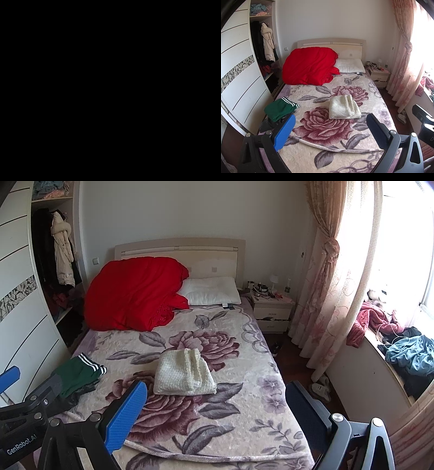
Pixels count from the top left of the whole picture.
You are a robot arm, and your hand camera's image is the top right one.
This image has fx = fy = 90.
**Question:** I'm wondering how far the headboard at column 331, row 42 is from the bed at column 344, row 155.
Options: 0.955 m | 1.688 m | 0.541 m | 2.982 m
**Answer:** 1.688 m

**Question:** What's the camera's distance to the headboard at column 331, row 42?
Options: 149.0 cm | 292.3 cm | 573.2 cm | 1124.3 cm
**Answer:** 149.0 cm

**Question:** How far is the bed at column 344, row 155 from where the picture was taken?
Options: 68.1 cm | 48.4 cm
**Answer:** 48.4 cm

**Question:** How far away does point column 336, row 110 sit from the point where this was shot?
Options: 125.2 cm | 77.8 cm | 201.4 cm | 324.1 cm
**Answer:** 77.8 cm

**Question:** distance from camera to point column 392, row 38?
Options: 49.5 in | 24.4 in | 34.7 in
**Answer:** 49.5 in

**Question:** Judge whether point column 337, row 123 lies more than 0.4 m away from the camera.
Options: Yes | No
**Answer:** Yes

